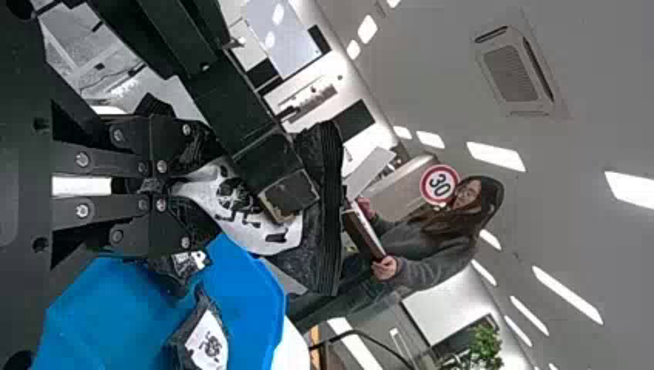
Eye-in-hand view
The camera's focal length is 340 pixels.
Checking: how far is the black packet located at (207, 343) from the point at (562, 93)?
Around 322 centimetres.
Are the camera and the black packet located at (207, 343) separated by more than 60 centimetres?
Nope.
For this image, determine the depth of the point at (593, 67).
Around 232 centimetres.
